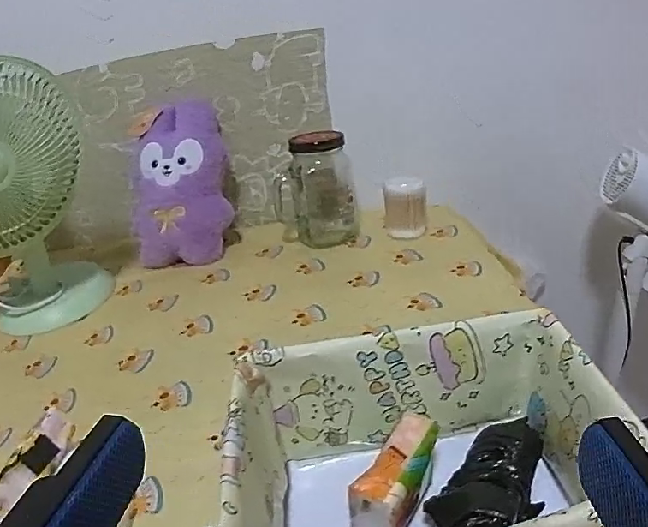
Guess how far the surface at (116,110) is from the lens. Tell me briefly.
Looks like 703 mm.

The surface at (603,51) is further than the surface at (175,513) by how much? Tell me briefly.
Just about 398 mm.

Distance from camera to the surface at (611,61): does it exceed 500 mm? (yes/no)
yes

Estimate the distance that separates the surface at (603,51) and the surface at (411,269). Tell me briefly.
Roughly 503 mm in a straight line.

